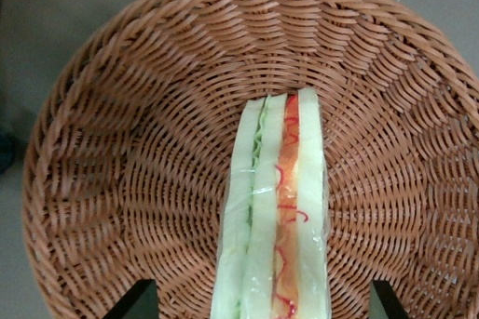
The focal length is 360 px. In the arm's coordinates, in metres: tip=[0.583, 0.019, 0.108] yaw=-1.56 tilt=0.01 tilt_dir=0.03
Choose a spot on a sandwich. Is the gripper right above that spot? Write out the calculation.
Sandwich: at (272, 249)
Going straight down, the gripper lands at: (266, 285)
Offset right in the picture ≈ 0.002 m
Offset up in the picture ≈ 0.016 m
Picture right, in the arm's axes = (cos(yaw), sin(yaw)) = (cos(-1.56), sin(-1.56)) = (0.011, -1.000)
Picture up, in the arm's axes = (-sin(yaw), cos(yaw)) = (1.000, 0.011)
Move = offset right · picture right + offset up · picture up = 0.002 · (0.011, -1.000) + 0.016 · (1.000, 0.011) = (0.016, -0.002) m
Goal = tip + move = (0.583, 0.019) + (0.016, -0.002) = (0.599, 0.017) m
Distance to move = √(0.016² + (-0.002)²) = 0.016 m
Lined up (within 0.02 m)? 0.016 < 0.02, so yes
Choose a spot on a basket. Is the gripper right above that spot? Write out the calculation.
Basket: at (431, 128)
Going straight down, the gripper lands at: (266, 285)
Offset right in the picture ≈ 0.101 m
Offset up in the picture ≈ 0.067 m
Picture right, in the arm's axes = (cos(yaw), sin(yaw)) = (cos(-1.56), sin(-1.56)) = (0.011, -1.000)
Picture up, in the arm's axes = (-sin(yaw), cos(yaw)) = (1.000, 0.011)
Move = offset right · picture right + offset up · picture up = 0.101 · (0.011, -1.000) + 0.067 · (1.000, 0.011) = (0.068, -0.100) m
Goal = tip + move = (0.583, 0.019) + (0.068, -0.100) = (0.651, -0.081) m
Distance to move = √(0.068² + (-0.100)²) = 0.121 m
Lined up (within 0.02 m)? 0.121 ≥ 0.02, so no
